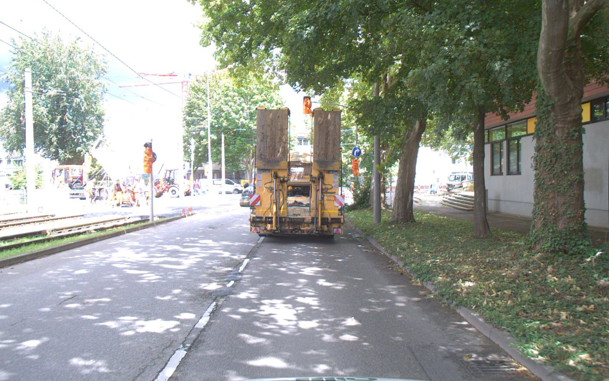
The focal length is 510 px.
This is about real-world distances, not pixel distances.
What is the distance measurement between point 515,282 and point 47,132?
2417 inches

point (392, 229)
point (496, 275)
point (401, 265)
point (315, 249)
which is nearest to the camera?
point (496, 275)

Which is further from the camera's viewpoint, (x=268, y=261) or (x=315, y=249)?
(x=315, y=249)

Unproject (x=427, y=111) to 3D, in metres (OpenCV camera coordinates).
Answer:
(2.64, -1.60, 11.43)

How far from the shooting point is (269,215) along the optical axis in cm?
1341

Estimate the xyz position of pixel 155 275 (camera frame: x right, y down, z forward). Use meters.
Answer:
(-2.59, 1.41, 8.62)

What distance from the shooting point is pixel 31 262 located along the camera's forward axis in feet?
32.4

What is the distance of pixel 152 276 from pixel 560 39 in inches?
277

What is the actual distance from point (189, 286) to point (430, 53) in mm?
5418

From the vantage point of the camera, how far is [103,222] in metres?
22.0

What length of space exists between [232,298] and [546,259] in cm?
447

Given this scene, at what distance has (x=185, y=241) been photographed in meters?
13.9

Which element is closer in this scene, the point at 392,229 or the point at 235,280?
the point at 235,280

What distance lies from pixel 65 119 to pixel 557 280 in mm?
62557

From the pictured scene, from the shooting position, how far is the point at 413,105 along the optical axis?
39.5 feet

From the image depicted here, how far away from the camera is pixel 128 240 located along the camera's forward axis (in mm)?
13811

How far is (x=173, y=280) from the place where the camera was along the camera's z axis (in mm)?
8192

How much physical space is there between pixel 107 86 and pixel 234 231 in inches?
2310

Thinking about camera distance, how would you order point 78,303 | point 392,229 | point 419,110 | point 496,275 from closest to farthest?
point 78,303, point 496,275, point 419,110, point 392,229

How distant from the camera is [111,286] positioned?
7.65 meters

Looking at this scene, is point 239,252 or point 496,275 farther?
point 239,252

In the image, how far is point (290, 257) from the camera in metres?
11.2

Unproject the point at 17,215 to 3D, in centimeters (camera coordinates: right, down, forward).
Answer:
(-1413, 129, 2481)
